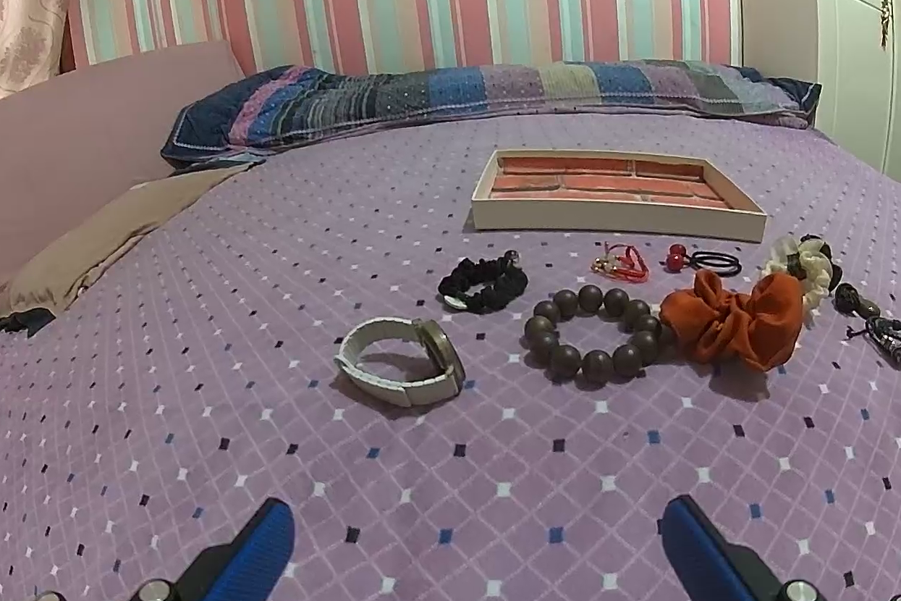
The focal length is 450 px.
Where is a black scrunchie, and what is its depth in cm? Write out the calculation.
Location: (504, 279)
Endpoints: (439, 292), (526, 276)
Size in the image = √((526 - 439)² + (292 - 276)²) = 88 px
Real size ≈ 7.2 cm
Depth = focal length × real size / size in the image = 450 × 7.2 / 88 = 36.8 cm
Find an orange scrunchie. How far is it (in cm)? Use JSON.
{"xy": [717, 325], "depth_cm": 24.8}
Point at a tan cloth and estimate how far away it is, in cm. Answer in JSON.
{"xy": [158, 204], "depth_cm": 83.3}
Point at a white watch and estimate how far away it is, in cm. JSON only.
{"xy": [431, 390], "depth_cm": 26.3}
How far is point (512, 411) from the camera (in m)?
0.260
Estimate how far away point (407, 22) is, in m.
1.448
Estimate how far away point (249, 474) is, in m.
0.242
